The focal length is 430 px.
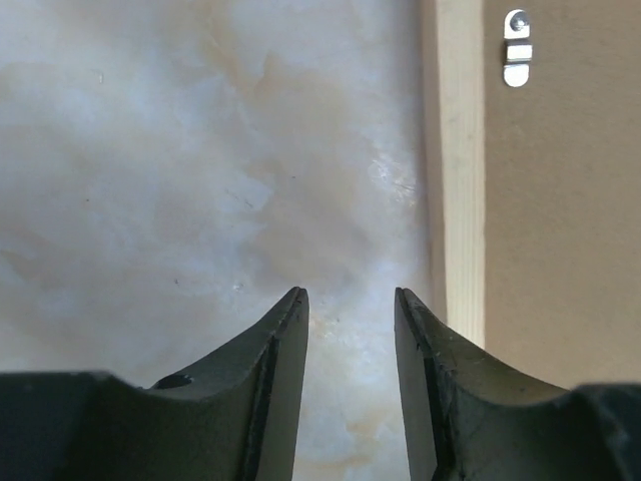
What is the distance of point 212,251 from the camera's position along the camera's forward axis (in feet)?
0.553

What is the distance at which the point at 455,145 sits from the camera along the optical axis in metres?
0.155

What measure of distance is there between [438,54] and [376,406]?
14.8cm

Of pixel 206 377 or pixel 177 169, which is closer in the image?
pixel 206 377

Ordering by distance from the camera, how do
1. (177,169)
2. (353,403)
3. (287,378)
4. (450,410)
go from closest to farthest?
(450,410), (287,378), (177,169), (353,403)

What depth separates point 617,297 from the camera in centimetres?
17.5

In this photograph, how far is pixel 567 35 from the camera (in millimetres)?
142

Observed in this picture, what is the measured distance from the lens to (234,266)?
0.171m

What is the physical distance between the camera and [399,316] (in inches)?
5.14

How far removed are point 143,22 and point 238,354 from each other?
11.6 centimetres

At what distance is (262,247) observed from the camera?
0.169m

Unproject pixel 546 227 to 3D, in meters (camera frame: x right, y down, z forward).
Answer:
(0.090, -0.005, 0.165)

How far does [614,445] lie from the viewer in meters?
0.029

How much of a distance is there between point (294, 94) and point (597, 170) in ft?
0.387

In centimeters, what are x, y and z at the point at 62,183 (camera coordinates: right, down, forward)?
(-9.1, -2.0, 15.9)

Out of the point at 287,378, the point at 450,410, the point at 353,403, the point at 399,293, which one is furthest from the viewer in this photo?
the point at 353,403

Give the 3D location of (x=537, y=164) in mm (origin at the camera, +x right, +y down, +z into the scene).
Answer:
(82, -29, 158)

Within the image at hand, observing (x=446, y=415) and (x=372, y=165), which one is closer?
(x=446, y=415)

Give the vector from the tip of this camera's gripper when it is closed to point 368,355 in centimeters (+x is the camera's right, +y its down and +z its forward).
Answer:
(1.0, 3.0, 3.6)

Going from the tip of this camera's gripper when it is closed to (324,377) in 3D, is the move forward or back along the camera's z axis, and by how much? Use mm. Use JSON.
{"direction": "forward", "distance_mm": 39}

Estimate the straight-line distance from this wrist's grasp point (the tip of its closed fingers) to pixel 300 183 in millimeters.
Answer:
46

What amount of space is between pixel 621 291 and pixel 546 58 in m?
0.103

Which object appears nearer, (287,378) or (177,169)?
(287,378)

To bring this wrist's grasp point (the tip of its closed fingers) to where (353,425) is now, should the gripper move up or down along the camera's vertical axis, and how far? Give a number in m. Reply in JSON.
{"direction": "down", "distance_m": 0.065}

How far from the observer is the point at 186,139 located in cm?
15.6

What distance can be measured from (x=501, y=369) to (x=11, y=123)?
0.556 feet

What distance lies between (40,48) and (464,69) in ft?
0.462
